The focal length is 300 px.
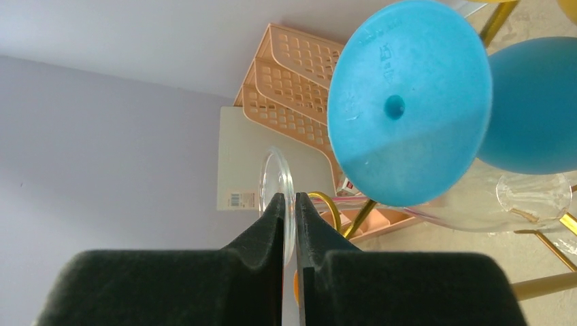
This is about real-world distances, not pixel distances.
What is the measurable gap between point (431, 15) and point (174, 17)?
1.781 feet

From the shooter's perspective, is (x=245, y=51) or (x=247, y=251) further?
(x=245, y=51)

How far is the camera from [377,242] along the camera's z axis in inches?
23.71

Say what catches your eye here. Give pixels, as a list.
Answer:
- clear wine glass (277, 173)

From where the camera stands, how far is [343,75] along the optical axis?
12.3cm

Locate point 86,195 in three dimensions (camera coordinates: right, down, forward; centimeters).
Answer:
(-48.3, 6.4, 67.8)

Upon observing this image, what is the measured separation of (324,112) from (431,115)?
1.581 feet

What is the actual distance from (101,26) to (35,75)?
0.884 feet

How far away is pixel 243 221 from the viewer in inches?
32.15

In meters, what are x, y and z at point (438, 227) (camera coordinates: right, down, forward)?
(0.234, 0.096, 0.477)

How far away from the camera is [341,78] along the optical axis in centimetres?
12.5

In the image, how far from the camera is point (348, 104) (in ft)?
0.411

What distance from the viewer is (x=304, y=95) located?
1.851 ft

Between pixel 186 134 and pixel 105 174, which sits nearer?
pixel 105 174

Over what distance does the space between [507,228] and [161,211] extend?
70.8 centimetres

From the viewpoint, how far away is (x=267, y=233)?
0.299 ft

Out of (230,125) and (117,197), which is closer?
(230,125)

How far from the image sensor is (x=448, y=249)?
1.506ft
